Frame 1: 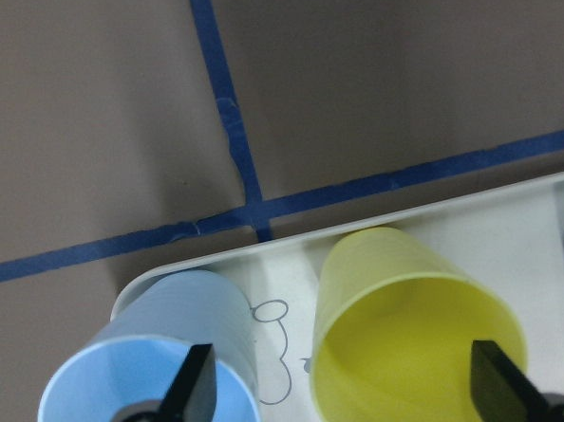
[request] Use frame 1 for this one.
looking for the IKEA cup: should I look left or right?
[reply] right
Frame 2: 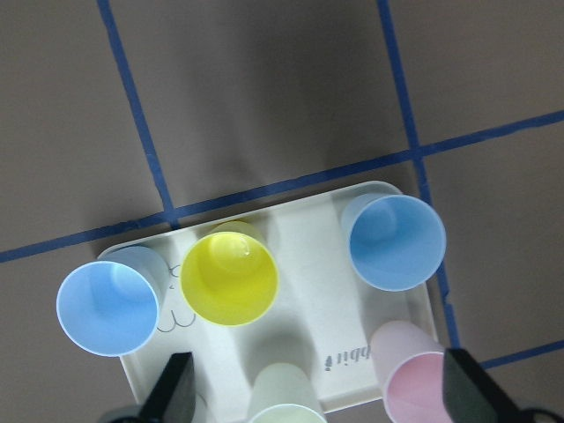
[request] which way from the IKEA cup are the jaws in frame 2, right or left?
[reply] right
